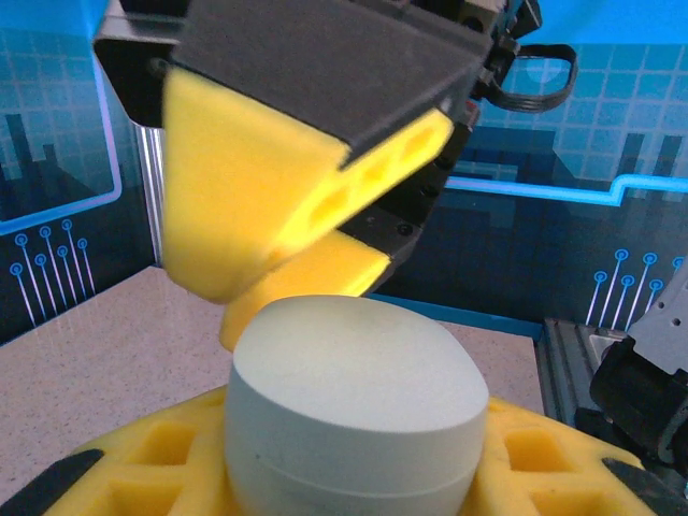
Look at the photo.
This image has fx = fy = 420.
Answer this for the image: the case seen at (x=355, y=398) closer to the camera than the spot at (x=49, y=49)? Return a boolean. True
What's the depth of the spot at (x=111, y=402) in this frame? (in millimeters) 477
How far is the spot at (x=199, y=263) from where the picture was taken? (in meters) 0.077
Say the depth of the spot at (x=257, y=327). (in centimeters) 7.7
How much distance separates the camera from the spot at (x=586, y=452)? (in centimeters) 7.1
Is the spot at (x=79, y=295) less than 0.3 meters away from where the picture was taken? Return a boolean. False
